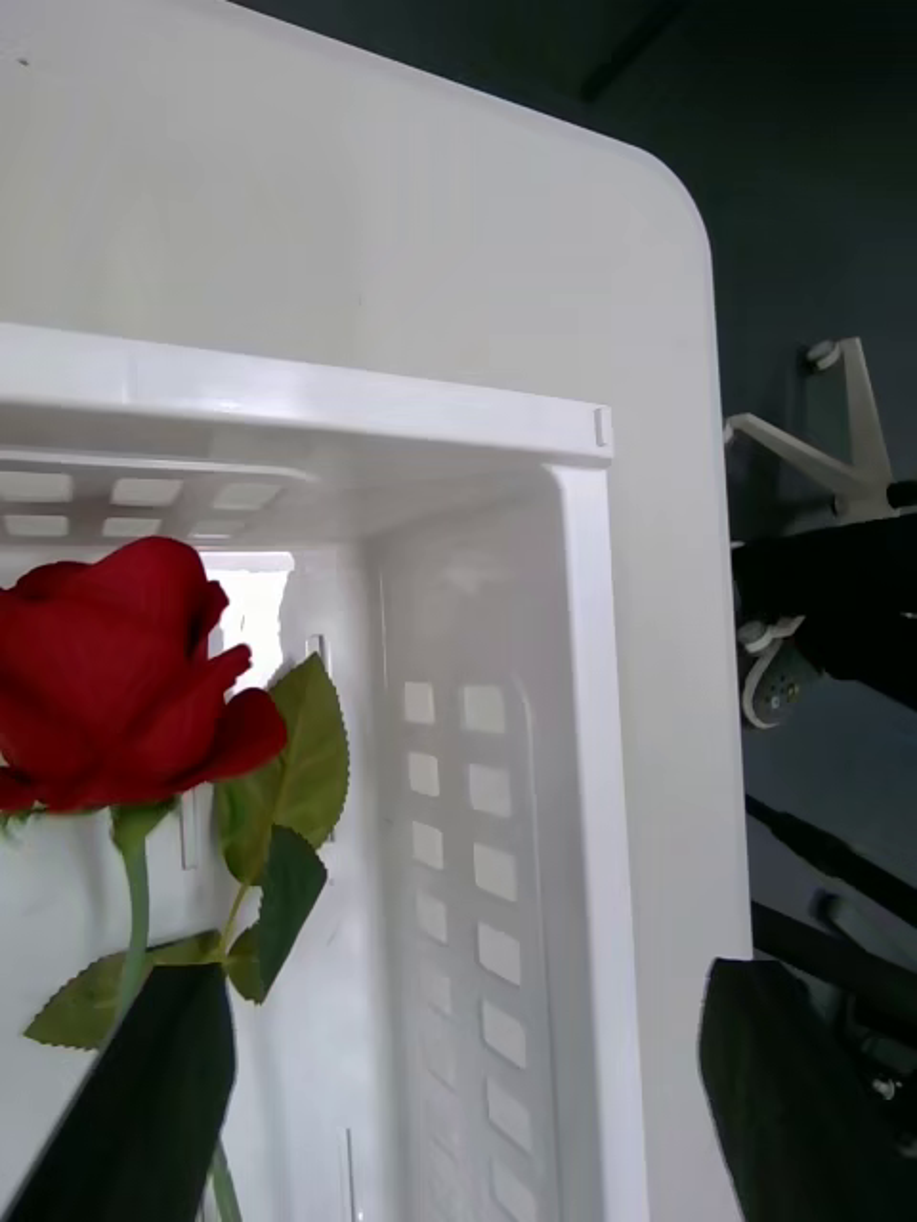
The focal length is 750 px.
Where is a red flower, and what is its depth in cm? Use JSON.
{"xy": [119, 676], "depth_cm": 16.3}
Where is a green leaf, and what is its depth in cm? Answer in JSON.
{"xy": [306, 787], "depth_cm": 24.9}
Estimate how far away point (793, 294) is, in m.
1.57
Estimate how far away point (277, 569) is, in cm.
26.2
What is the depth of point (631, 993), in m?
0.20
